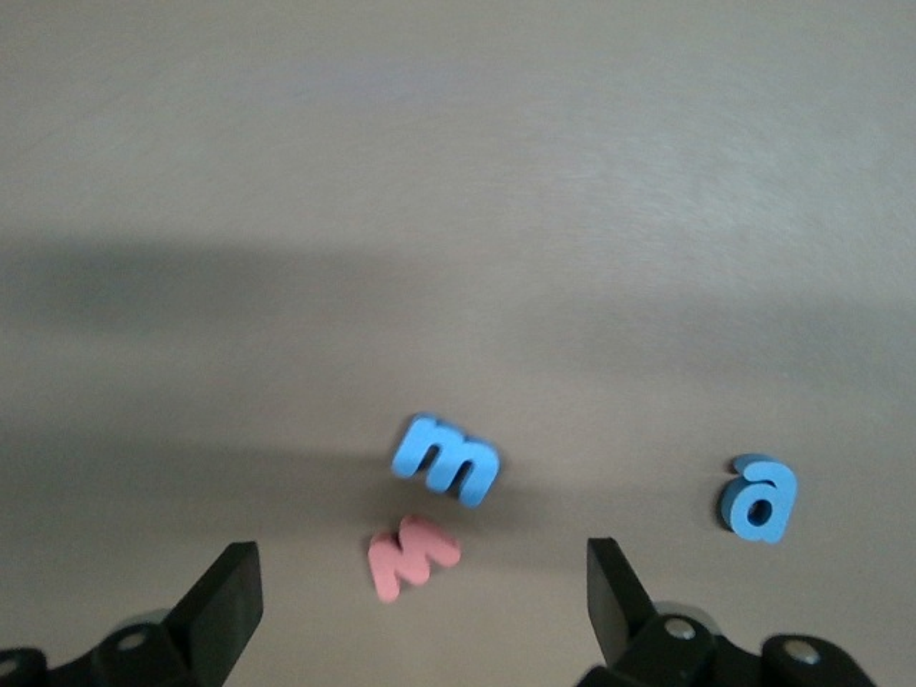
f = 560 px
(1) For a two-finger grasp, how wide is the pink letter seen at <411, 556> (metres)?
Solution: Approximately 0.021 metres.
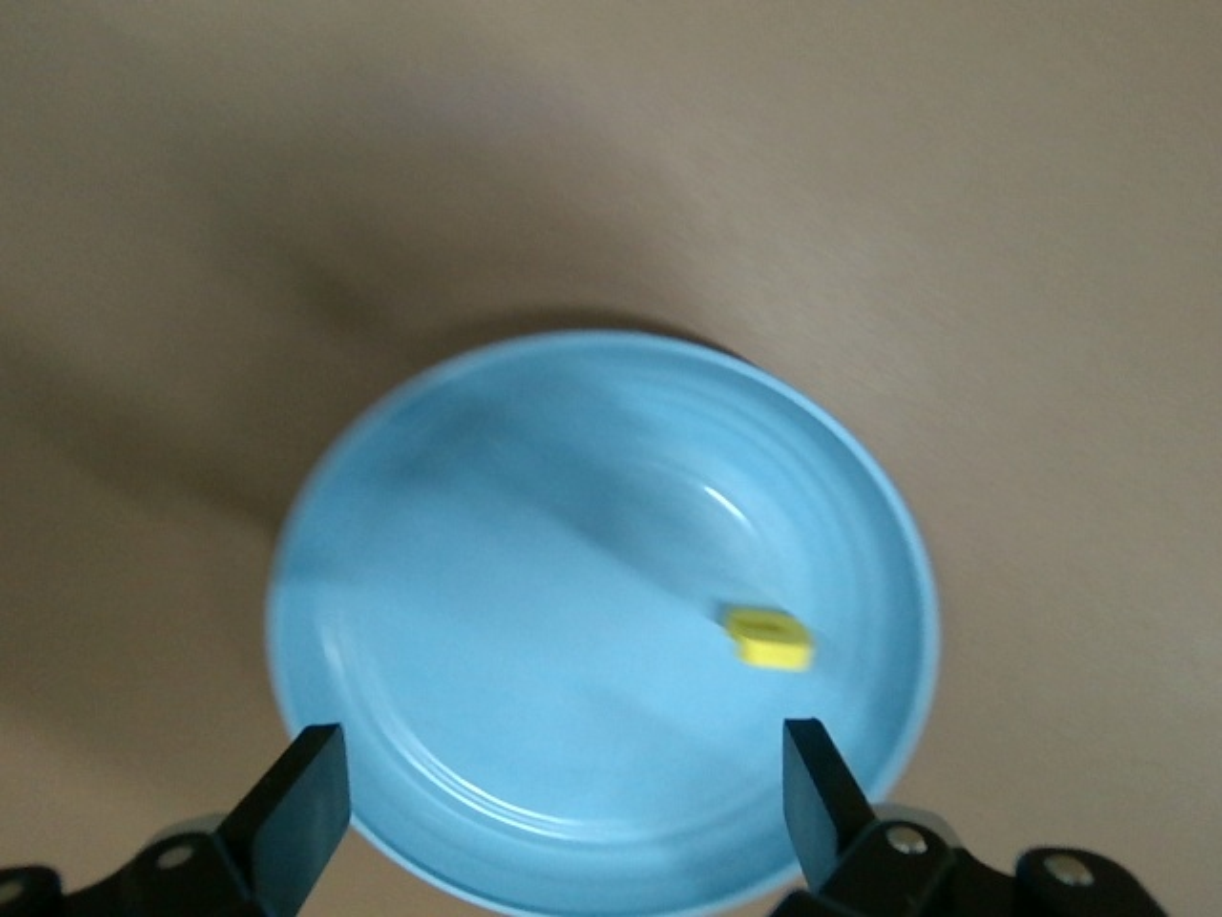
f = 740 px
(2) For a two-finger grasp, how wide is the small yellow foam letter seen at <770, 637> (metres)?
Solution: Approximately 0.024 metres.
